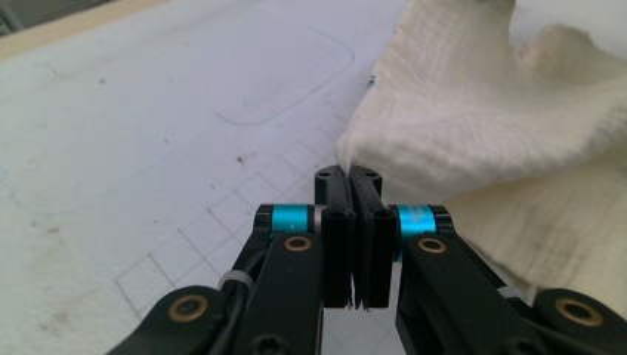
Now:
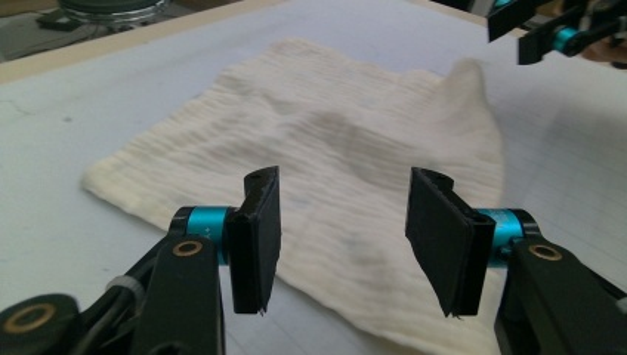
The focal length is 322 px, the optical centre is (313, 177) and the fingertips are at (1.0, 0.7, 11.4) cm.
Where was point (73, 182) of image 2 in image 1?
[113, 142]
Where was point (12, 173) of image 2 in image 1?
[58, 134]
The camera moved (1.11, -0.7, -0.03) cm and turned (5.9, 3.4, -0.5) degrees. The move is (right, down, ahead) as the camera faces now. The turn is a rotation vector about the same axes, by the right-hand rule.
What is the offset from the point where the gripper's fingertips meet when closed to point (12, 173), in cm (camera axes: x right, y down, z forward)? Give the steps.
Match in image 1: (58, 134)
Lens distortion: small
With the camera's turn undone = (58, 134) rotated by (-5.9, -3.4, 0.5) degrees = (28, 164)
Disparity in x = 28 - 12 = 16 px
Pixels from centre = 28 - 313 = -285 px
Depth = (focal length * move right - pixels from centre * move ahead) / disparity = (322 * 1.11 - (-285) * (-0.03)) / 16 = (357.42 - 8.55) / 16 = 348.87 / 16 = 21.8 cm
Right of the camera ~ -20.6 cm
Down from the camera ~ -0.3 cm
Offset = (right, down, depth) - fingertips = (-20.6, -0.3, 21.8) - (1.0, 0.7, 11.4) = (-21.6, -1.0, 10.4) cm
Between the fingers? no
